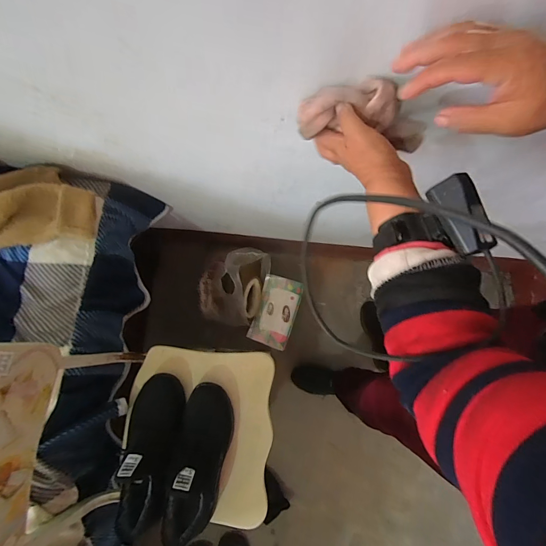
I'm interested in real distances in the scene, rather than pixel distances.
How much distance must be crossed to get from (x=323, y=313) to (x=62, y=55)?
89.4 centimetres

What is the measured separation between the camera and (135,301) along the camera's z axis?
0.672 metres

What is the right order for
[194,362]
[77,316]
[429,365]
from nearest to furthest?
[429,365], [77,316], [194,362]

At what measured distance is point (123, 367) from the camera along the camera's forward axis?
668 mm

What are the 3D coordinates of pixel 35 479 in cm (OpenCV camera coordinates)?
(-38.9, 33.8, 50.6)

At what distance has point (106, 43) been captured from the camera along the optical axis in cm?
35.5

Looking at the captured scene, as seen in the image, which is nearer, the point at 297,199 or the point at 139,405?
the point at 139,405

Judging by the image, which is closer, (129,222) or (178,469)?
(178,469)

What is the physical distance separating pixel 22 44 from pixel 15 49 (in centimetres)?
1.2

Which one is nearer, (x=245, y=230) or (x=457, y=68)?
(x=457, y=68)

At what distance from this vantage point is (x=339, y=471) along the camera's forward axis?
94.7 cm

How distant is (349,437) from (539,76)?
1.006 meters

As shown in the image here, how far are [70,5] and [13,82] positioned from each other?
0.145m

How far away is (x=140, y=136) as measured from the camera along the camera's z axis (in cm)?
49.1

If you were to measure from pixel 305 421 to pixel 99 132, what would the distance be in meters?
0.918

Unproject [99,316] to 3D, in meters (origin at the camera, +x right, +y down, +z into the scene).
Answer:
(-0.347, 0.087, 0.615)

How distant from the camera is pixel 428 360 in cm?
23.5

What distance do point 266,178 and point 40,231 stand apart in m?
0.432

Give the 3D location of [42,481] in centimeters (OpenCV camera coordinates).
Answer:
(-38.3, 34.6, 51.1)

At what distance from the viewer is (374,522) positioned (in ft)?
2.996

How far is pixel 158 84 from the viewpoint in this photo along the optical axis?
397 mm

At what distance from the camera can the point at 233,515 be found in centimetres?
58.4

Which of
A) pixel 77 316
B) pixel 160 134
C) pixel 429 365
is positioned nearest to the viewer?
pixel 429 365
